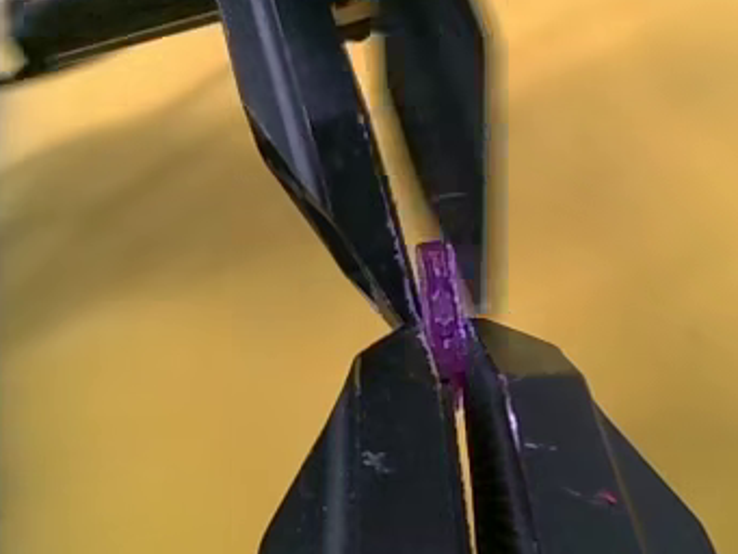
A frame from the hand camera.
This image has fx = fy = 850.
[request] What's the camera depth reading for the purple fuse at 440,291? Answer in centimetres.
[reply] Maybe 9.9cm.
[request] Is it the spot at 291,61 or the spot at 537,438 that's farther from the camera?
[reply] Farther: the spot at 291,61
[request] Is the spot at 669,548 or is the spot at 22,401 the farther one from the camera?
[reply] The spot at 22,401 is deeper.
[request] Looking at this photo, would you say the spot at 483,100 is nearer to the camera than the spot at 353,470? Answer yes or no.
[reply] No.
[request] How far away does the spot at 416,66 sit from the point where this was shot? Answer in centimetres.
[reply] The depth is 12.1cm.
